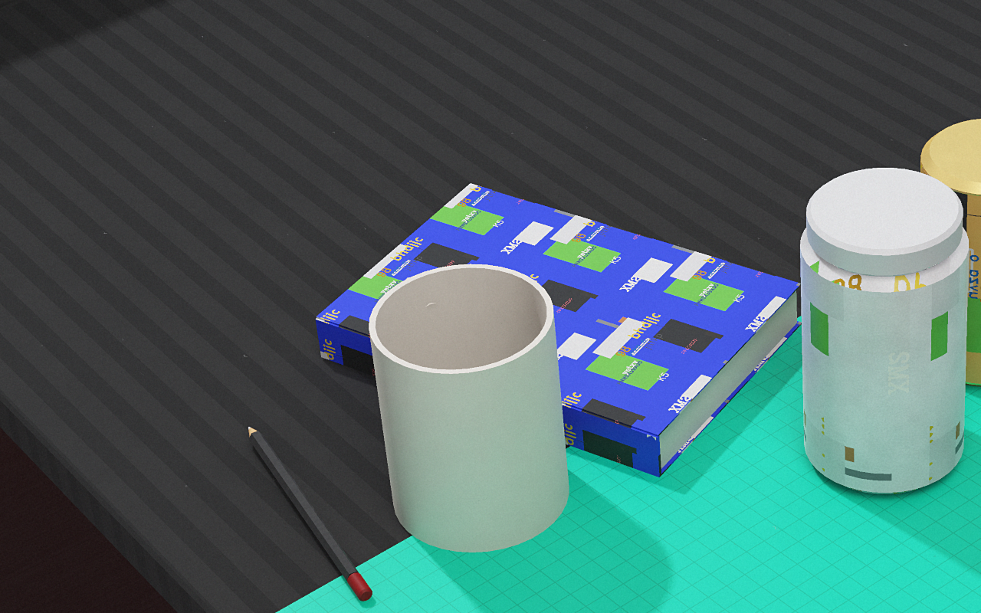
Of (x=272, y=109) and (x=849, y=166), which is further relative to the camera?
(x=272, y=109)

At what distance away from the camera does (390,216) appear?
4.882 ft

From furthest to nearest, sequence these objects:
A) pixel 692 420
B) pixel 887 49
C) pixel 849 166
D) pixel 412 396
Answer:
pixel 887 49 → pixel 849 166 → pixel 692 420 → pixel 412 396

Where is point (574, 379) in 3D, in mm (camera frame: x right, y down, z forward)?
(42, 36, 1304)

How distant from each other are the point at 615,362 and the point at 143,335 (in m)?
0.270

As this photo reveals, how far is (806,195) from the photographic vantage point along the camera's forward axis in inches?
57.86

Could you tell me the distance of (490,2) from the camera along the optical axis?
1.680 meters

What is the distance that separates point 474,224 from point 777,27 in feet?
0.988

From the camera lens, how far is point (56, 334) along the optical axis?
1422 millimetres

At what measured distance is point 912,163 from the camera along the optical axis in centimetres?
148.6

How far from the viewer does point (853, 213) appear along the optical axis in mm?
1194

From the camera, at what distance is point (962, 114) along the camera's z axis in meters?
1.524

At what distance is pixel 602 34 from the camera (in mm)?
1635

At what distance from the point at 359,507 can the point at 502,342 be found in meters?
0.107

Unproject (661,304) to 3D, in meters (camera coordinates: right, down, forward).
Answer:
(0.088, -0.001, 1.350)

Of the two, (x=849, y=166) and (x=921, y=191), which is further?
(x=849, y=166)

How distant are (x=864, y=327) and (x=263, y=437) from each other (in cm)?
31.7
